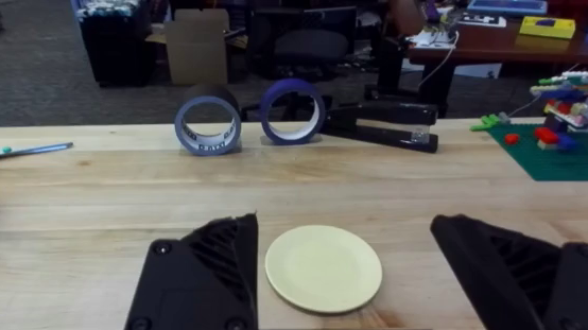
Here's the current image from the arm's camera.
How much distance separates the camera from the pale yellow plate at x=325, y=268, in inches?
15 inches
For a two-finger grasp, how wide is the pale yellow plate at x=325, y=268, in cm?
12 centimeters
